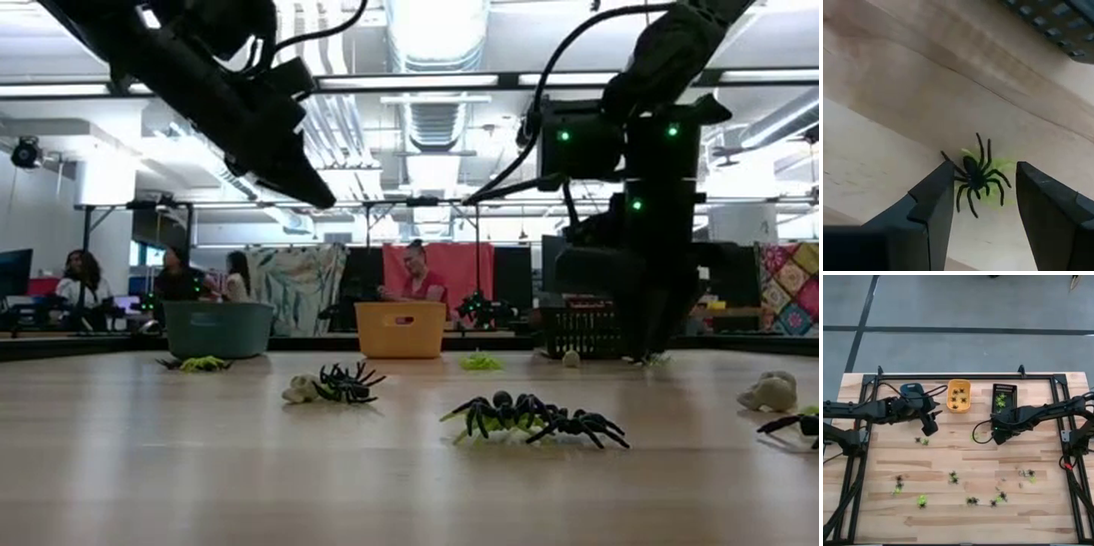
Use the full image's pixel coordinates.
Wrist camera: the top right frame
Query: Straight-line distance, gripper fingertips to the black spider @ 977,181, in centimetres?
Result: 1.0 centimetres
